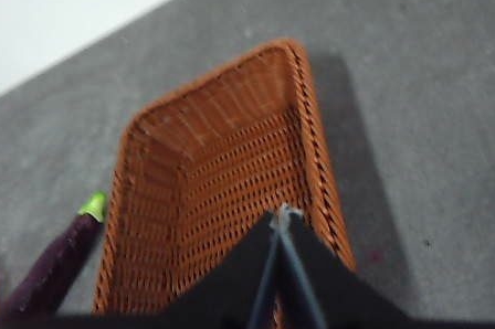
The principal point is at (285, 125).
**Question:** Determine where the eggplant lies with respect to the gripper's fingertips, reporting x, y, z in cm with camera axes x right, y down, z forward.
**Answer:** (-22.7, 13.1, 32.9)

